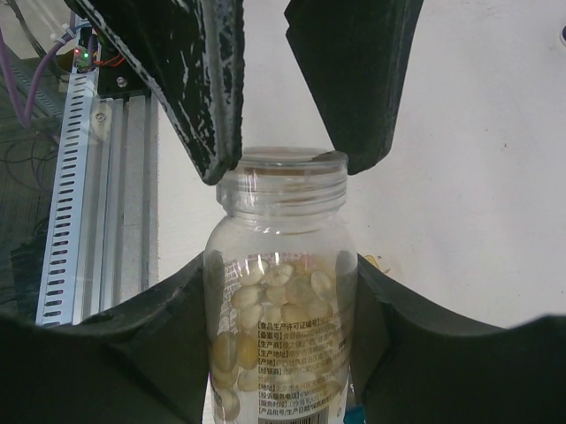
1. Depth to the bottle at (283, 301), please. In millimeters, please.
94 mm.
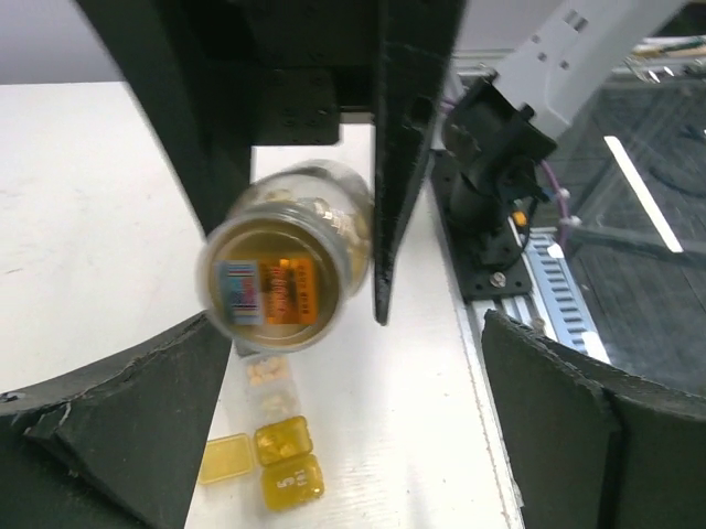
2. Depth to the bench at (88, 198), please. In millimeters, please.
455 mm.
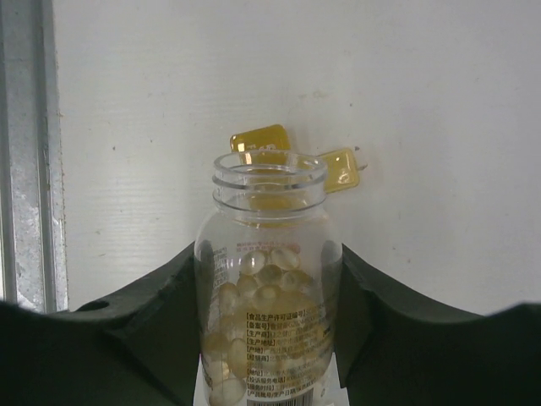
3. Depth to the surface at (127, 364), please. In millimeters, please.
62 mm.
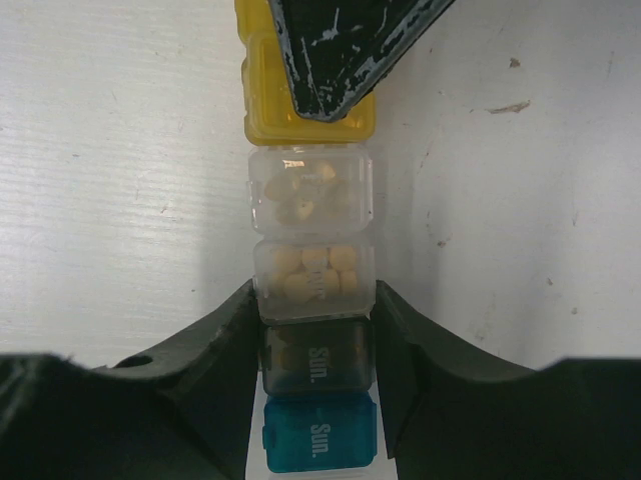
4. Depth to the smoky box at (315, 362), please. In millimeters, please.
131 mm.
